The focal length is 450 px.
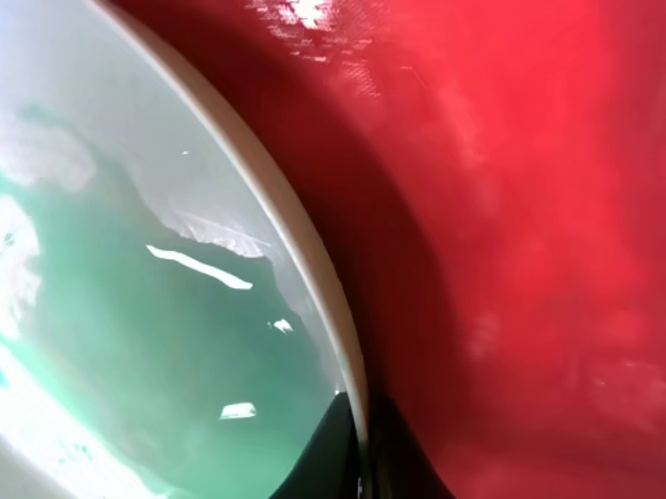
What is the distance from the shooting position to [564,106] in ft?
0.197

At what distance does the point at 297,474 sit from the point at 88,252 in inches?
2.87

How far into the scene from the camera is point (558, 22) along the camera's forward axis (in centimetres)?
5.7

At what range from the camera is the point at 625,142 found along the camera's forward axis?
0.193 ft

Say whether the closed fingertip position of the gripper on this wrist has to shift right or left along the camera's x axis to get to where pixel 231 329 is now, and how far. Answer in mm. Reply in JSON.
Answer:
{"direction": "left", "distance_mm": 28}

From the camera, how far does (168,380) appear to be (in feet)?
0.361

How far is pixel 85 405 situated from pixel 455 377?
104 mm

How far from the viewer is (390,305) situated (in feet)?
0.275

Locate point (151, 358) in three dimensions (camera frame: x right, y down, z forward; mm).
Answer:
(-43, 26, 110)

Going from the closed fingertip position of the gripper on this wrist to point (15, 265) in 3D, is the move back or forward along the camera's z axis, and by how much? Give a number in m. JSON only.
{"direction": "forward", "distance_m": 0.024}

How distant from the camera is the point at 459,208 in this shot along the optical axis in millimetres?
72

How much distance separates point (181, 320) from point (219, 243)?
0.024 meters

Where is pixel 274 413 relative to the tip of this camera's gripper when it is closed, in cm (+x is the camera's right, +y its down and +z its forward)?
(-1.9, 0.2, 0.5)

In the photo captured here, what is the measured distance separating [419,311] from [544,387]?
26 millimetres

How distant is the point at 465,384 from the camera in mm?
85

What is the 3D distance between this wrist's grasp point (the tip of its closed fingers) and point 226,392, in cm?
3.2

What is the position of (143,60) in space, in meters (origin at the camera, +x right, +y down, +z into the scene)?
(-0.032, -0.032, 0.078)

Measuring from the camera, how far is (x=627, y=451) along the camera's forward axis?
0.077 m

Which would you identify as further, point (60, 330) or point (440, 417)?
point (60, 330)

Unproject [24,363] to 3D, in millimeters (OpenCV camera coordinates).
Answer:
(-87, 33, 133)

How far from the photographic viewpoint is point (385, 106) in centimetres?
7.0

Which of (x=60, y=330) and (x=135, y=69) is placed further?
(x=60, y=330)

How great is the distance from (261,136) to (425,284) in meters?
0.039

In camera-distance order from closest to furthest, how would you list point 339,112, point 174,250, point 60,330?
point 339,112, point 174,250, point 60,330

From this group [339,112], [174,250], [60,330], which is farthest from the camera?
[60,330]

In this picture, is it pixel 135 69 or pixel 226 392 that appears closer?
pixel 135 69

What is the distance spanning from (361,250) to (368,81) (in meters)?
0.029
